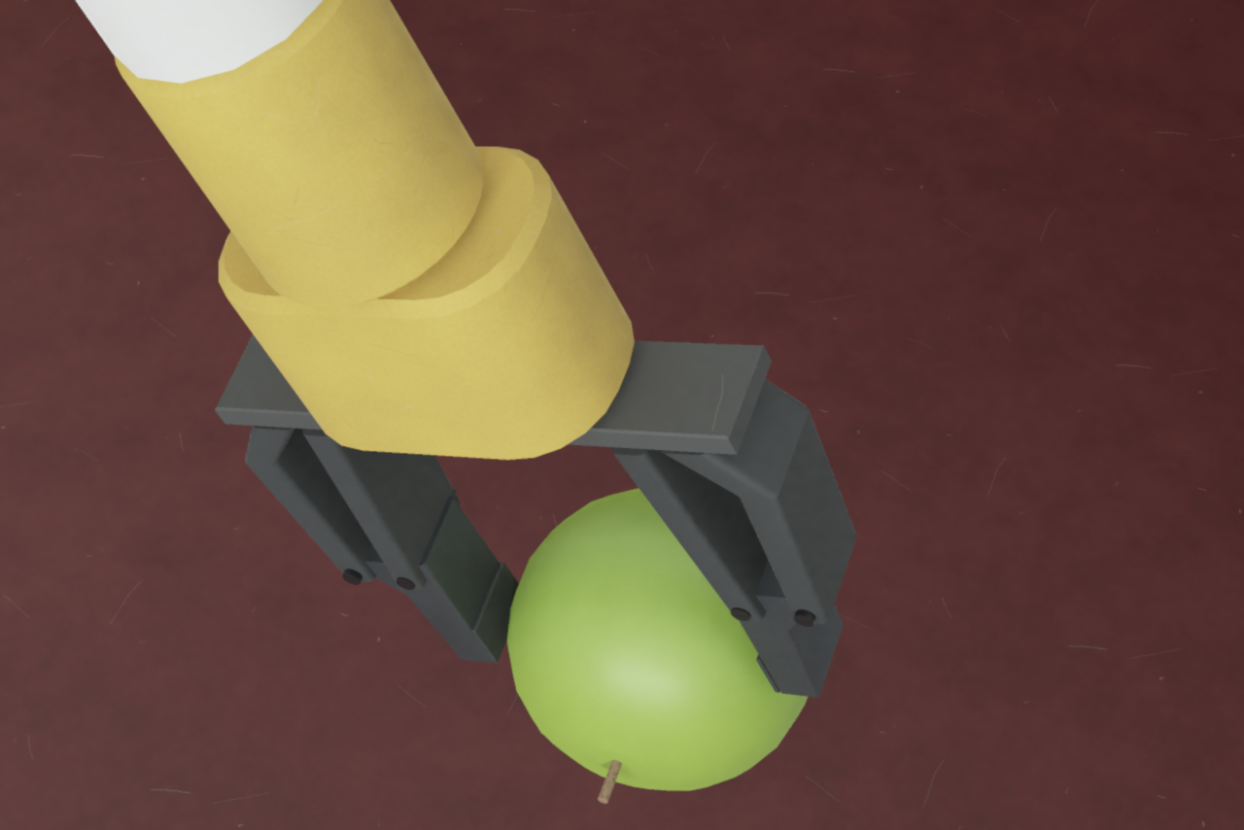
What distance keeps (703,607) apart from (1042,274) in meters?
1.53

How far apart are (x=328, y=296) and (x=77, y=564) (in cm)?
139.4

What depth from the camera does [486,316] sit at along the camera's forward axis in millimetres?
501

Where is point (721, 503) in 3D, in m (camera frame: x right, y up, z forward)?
(0.021, -0.019, 0.559)

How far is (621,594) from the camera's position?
602 millimetres

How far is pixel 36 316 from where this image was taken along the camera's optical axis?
2016mm

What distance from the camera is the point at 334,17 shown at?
0.46 metres

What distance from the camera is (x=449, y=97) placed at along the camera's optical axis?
220.9 cm

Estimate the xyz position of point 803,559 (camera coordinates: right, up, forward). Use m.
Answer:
(0.037, -0.030, 0.550)

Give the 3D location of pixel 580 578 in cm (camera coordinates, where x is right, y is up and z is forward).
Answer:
(-0.9, -3.7, 60.8)

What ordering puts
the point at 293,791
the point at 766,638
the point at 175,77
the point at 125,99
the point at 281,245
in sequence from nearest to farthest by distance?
the point at 175,77 < the point at 281,245 < the point at 766,638 < the point at 293,791 < the point at 125,99

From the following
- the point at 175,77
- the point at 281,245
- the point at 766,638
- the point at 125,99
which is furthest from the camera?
the point at 125,99

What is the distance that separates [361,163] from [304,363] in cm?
6.2

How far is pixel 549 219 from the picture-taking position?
1.665ft

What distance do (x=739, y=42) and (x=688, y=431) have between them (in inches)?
70.12

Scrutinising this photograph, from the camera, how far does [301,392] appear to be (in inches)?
21.33

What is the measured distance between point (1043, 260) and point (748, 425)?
160.3 cm

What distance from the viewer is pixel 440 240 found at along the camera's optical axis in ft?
1.64

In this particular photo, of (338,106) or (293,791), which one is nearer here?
(338,106)

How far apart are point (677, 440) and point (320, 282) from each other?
0.08 metres

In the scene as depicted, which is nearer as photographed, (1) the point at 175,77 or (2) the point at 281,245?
(1) the point at 175,77

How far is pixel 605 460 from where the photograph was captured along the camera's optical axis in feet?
6.36
